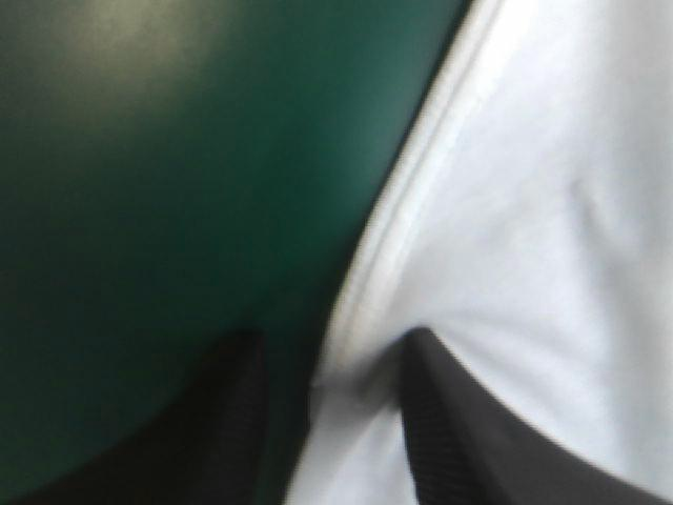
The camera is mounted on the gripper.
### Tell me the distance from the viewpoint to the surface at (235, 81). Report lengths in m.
0.093

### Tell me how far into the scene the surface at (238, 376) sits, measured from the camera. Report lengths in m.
0.092

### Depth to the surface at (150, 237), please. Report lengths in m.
0.102

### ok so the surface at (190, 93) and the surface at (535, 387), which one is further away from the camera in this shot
surface at (535, 387)

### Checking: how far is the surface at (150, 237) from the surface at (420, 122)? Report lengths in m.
0.057

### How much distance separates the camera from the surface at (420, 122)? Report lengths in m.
0.100

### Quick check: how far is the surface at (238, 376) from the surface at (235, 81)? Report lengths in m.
0.052

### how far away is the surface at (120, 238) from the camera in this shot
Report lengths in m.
0.101

